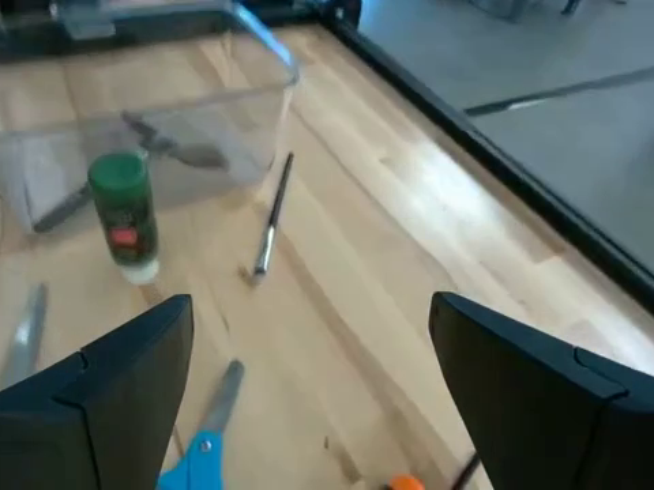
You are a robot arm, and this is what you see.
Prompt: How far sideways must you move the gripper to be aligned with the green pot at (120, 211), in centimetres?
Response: Probably 10.3 cm to the left.

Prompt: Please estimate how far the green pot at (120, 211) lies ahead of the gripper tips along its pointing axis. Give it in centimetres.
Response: That'd be 14.9 cm.

